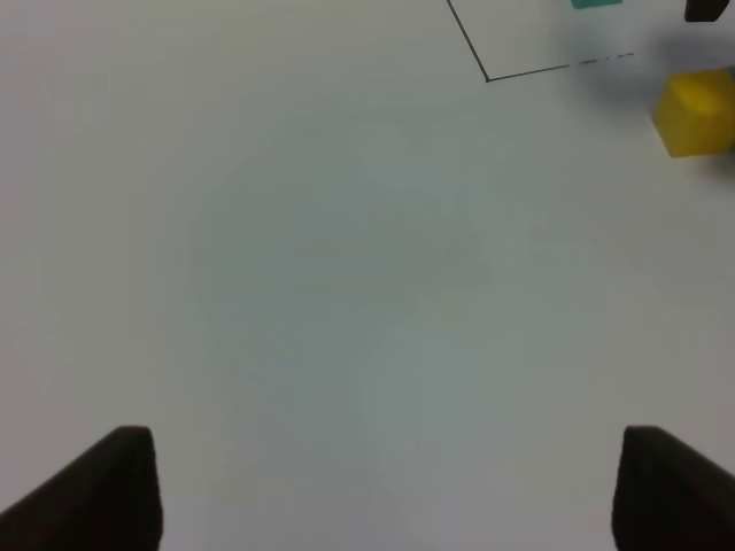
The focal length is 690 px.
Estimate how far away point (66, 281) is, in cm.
42.2
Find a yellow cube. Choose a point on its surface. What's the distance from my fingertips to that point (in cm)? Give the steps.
Where the fingertips would meet: pixel (392, 449), depth ≈ 12.4 cm
Yellow cube: pixel (695, 111), depth ≈ 46.7 cm
Ahead = object depth − fingertip depth = 46.7 − 12.4 = 34.3 cm
Right of the fingertips ≈ 21.0 cm
Down from the fingertips ≈ -14.2 cm
Total distance = √(ahead² + right² + down²) = √(34.3² + 21.0² + (-14.2)²) = 42.7 cm
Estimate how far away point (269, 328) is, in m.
0.399
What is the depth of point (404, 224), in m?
0.451
